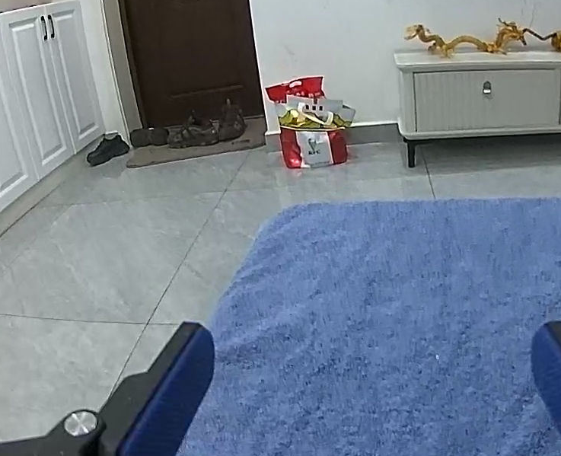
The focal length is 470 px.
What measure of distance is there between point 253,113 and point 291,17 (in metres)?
0.794

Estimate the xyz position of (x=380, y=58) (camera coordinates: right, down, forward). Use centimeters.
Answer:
(40.0, -70.7, 182.7)

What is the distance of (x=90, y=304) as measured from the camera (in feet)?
4.329

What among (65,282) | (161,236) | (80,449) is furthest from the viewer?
(161,236)

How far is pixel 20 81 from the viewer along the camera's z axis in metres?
1.952

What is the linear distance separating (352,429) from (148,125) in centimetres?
282.1

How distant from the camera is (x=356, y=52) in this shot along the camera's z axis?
72.36 inches

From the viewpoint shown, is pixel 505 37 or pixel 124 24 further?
pixel 124 24

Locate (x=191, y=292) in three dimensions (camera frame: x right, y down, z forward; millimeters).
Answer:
(-254, 181, 1296)

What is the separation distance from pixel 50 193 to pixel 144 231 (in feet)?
2.933

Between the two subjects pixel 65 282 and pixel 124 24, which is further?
pixel 124 24

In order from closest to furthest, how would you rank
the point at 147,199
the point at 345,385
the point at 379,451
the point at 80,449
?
the point at 80,449 < the point at 379,451 < the point at 345,385 < the point at 147,199

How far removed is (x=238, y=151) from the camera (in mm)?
2238

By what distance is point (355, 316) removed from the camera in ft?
1.224

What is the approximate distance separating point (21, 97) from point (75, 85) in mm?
484

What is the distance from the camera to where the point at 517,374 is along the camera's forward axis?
28.0cm

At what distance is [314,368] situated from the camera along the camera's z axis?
13.04 inches

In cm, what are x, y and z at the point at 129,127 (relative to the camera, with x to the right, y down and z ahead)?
(-93.9, -59.0, 271.9)

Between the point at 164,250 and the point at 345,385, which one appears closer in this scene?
the point at 345,385

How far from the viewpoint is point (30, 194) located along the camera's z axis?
6.750 ft

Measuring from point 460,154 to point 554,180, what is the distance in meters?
0.423

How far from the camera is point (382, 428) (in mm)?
273

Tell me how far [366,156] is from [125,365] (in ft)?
4.204
